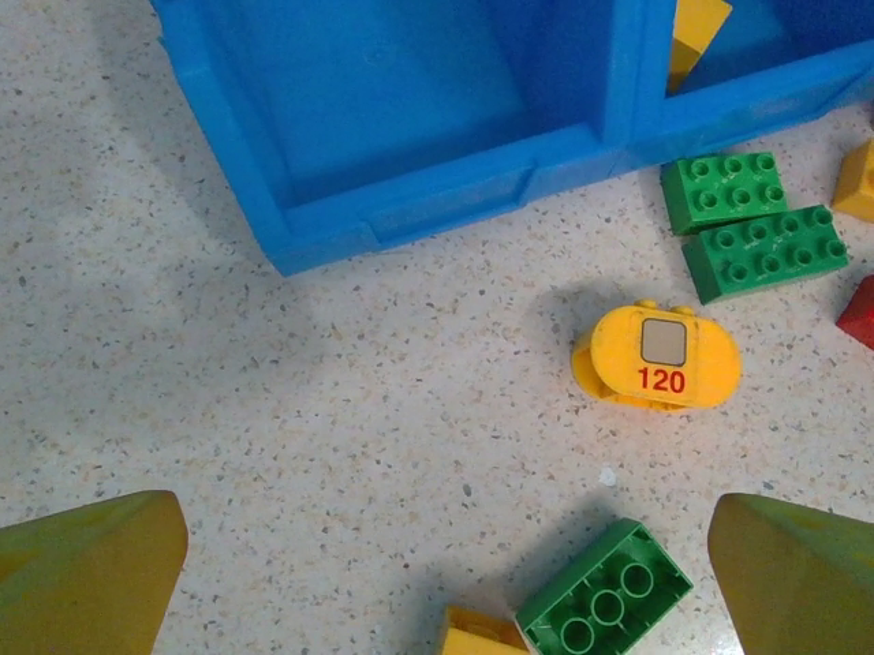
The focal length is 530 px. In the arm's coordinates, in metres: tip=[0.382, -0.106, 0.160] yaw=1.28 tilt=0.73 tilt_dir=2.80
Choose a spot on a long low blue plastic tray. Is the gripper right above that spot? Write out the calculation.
Long low blue plastic tray: at (409, 205)
Where the gripper would land: (430, 487)
Gap right in the picture ≈ -0.010 m
Gap up in the picture ≈ 0.109 m
Picture right, in the arm's axes = (cos(yaw), sin(yaw)) = (cos(1.28), sin(1.28)) = (0.287, 0.958)
Picture up, in the arm's axes = (-sin(yaw), cos(yaw)) = (-0.958, 0.287)
Move = gap right · picture right + gap up · picture up = -0.010 · (0.287, 0.958) + 0.109 · (-0.958, 0.287) = (-0.107, 0.022) m
Target = tip + move = (0.382, -0.106) + (-0.107, 0.022) = (0.275, -0.084) m
Distance to move = √((-0.107)² + 0.022²) = 0.109 m
Lined up (within 0.02 m)? 0.109 ≥ 0.02, so no
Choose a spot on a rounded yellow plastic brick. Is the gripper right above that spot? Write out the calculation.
Rounded yellow plastic brick: at (656, 356)
Where the gripper would land: (430, 487)
Gap right in the picture ≈ 0.093 m
Gap up in the picture ≈ 0.053 m
Picture right, in the arm's axes = (cos(yaw), sin(yaw)) = (cos(1.28), sin(1.28)) = (0.287, 0.958)
Picture up, in the arm's axes = (-sin(yaw), cos(yaw)) = (-0.958, 0.287)
Move = gap right · picture right + gap up · picture up = 0.093 · (0.287, 0.958) + 0.053 · (-0.958, 0.287) = (-0.024, 0.104) m
Target = tip + move = (0.382, -0.106) + (-0.024, 0.104) = (0.358, -0.002) m
Distance to move = √((-0.024)² + 0.104²) = 0.107 m
Lined up (within 0.02 m)? 0.107 ≥ 0.02, so no
